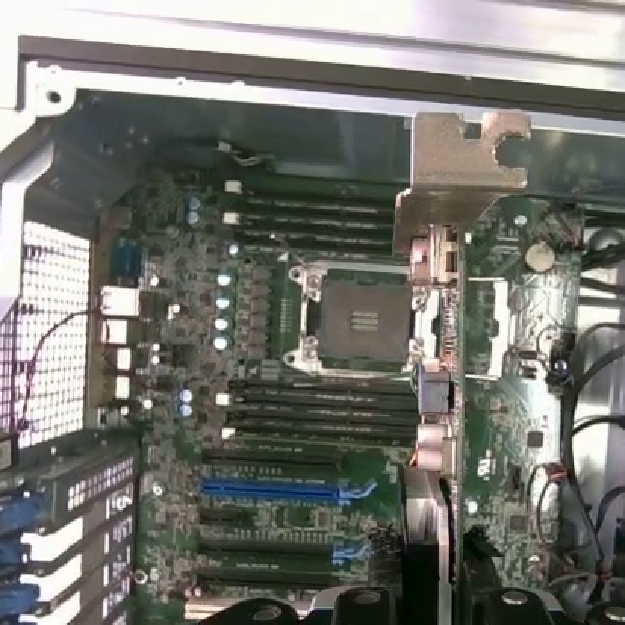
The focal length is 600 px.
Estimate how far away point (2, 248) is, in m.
0.253
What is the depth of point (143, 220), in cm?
38.4
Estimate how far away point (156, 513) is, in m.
0.396
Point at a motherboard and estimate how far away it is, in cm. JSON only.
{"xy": [271, 339], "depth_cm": 39.3}
